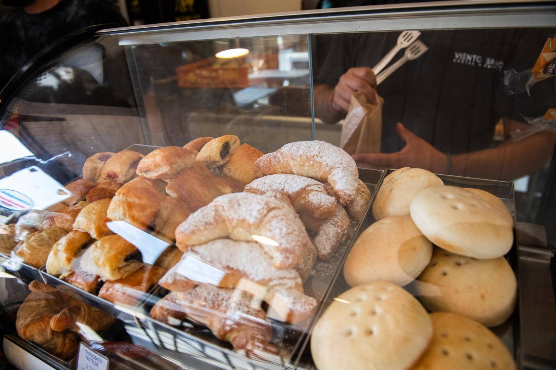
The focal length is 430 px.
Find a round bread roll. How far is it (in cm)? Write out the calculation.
Location: (462, 223)
Endpoints: (412, 201), (511, 244)
Size in the image = √((511 − 412)² + (244 − 201)²) = 108 px
Physical size ≈ 11.6 cm
Distance from the camera = focal length × physical size ÷ size in the image = 430 × 11.6 ÷ 108 = 46.2 cm
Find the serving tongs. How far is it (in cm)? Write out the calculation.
Location: (402, 61)
Endpoints: (376, 81), (424, 44)
Size in the image = √((424 − 376)² + (81 − 44)²) = 61 px
Physical size ≈ 11.9 cm
Distance from the camera = focal length × physical size ÷ size in the image = 430 × 11.9 ÷ 61 = 83.9 cm
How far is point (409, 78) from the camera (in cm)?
119.4
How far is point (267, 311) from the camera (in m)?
0.45
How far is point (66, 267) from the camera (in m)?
0.56
